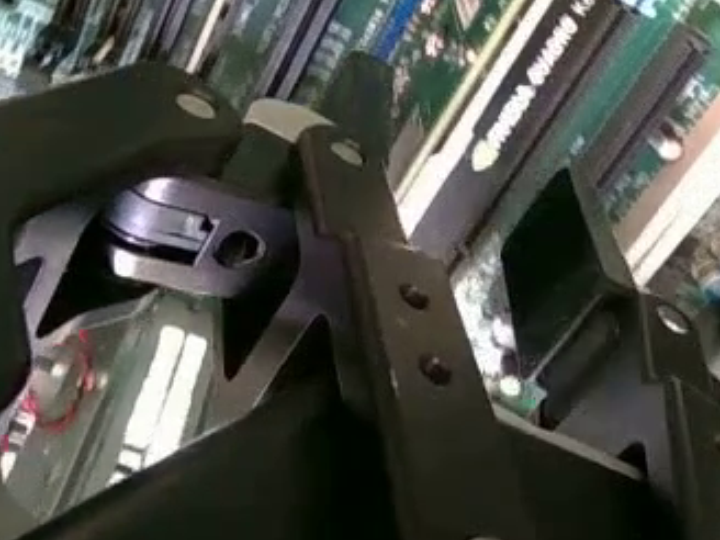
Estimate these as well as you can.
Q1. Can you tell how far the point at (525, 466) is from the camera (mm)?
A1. about 86 millimeters

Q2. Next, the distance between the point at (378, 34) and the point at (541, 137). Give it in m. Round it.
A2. about 0.05 meters

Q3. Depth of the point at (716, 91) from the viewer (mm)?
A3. about 203 millimeters

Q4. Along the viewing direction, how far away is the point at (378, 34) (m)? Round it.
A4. about 0.20 meters

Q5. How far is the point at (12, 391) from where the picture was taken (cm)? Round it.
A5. about 7 centimeters

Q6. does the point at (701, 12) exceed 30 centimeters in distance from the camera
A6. no

